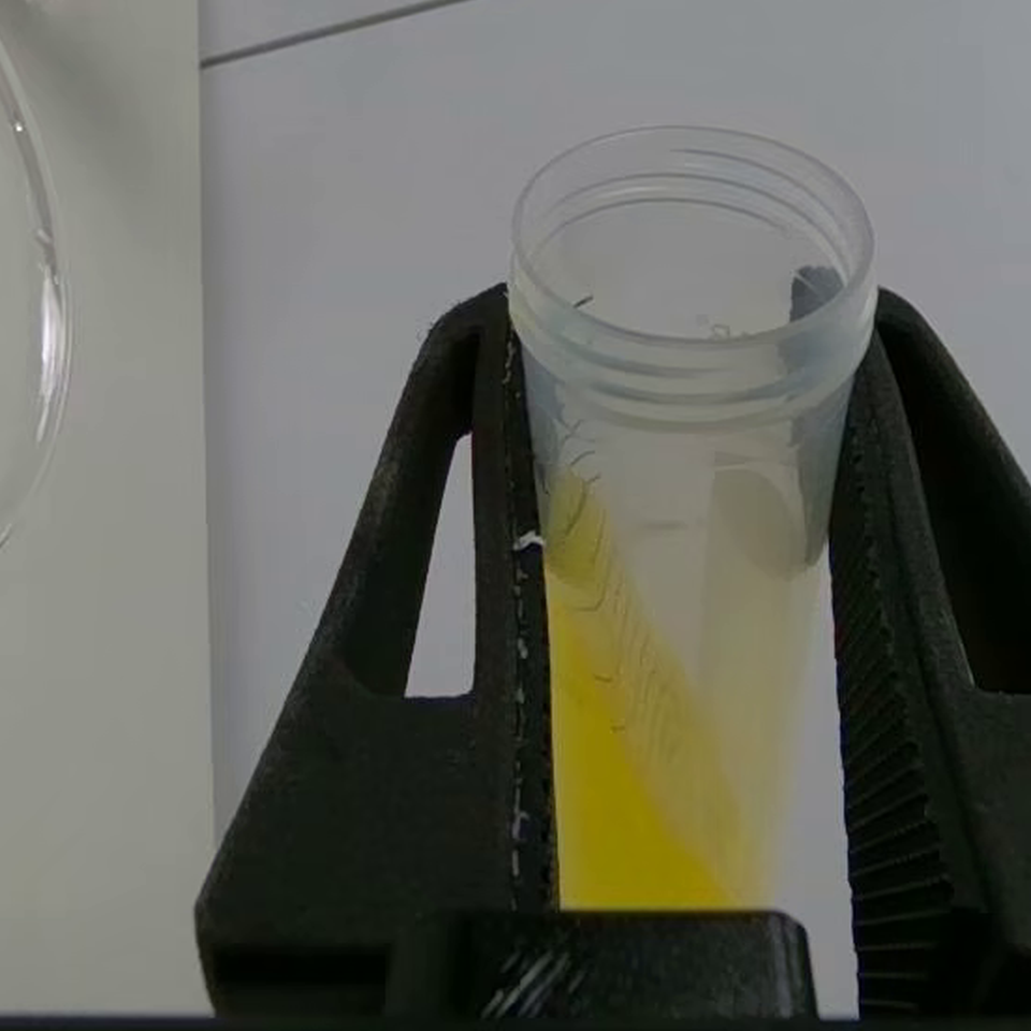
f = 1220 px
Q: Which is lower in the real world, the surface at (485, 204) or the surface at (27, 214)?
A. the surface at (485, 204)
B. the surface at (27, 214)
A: B. the surface at (27, 214)
